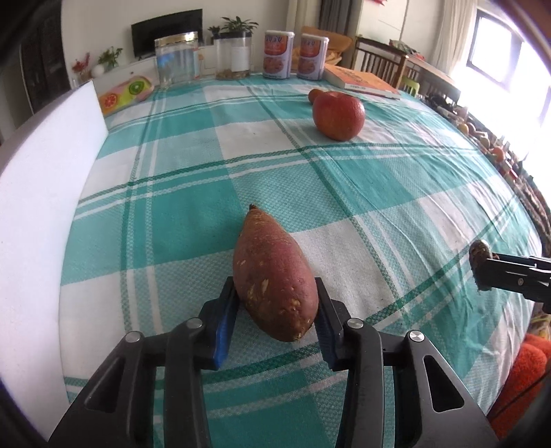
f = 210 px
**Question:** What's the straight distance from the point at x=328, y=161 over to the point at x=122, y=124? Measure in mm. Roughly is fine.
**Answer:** 321mm

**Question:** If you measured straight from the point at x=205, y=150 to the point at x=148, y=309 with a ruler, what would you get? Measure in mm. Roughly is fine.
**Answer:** 165mm

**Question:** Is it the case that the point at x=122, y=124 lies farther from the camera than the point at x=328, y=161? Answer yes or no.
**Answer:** yes

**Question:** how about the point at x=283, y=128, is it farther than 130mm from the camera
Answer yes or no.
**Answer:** yes

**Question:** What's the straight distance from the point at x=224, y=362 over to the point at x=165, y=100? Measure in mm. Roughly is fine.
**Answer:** 410mm

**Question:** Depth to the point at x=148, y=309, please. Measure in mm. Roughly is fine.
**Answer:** 111mm

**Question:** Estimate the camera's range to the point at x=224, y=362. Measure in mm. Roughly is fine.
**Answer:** 100mm

